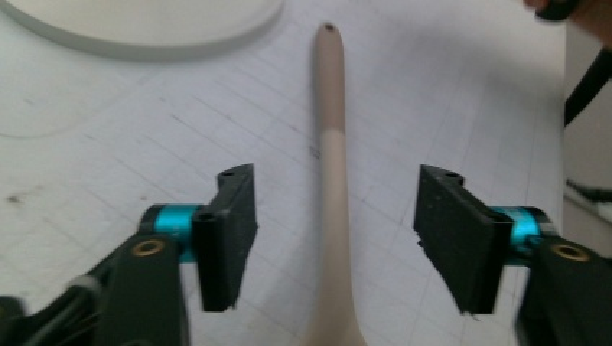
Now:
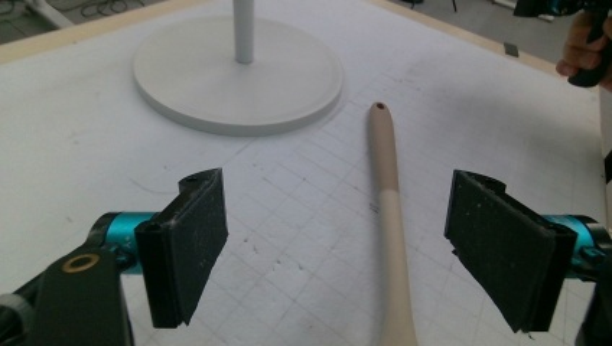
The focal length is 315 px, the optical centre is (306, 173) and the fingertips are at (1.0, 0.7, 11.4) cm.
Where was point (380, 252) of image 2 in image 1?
[320, 206]
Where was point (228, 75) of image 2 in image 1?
out of view
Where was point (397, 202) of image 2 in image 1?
[342, 146]
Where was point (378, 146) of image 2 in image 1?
[324, 78]
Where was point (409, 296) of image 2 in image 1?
[350, 258]
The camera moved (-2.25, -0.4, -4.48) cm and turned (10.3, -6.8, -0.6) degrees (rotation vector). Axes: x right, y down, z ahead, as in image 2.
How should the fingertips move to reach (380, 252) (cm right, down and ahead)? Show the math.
Same point in image 1: (320, 206)
Lens distortion: small
With the camera's turn undone = (320, 206) rotated by (-10.3, 6.8, 0.6) degrees = (358, 266)
Shift in x = 358 − 380 = -22 px
Pixels from centre = 358 − 306 = 52 px
Depth = (focal length × move right − pixels from centre × move ahead) / shift = (315 × (-2.25) − 52 × (-4.48)) / (-22) = (-708.75 − (-232.96)) / (-22) = -475.79 / (-22) = 21.6 cm
Right of the camera ≈ 5.2 cm
Down from the camera ≈ 5.5 cm
From the fingertips = (right, down, depth) − fingertips = (5.2, 5.5, 21.6) − (1.0, 0.7, 11.4) = (4.2, 4.8, 10.2) cm
Between the fingers? no
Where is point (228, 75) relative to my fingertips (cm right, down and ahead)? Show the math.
Same point in image 1: out of view, so can't triangulate
Depth ≈ 30.3 cm
Right of the camera = (x − centre x) × depth / focal length = (228 − 306) × 30.3 / 315 = -7.5 cm
Down from the camera = (y − centre y) × depth / focal length = (75 − 173) × 30.3 / 315 = -9.4 cm
From the fingertips = (right, down, depth) − fingertips = (-7.5, -9.4, 30.3) − (1.0, 0.7, 11.4) = (-8.5, -10.1, 18.9) cm
Between the fingers? no
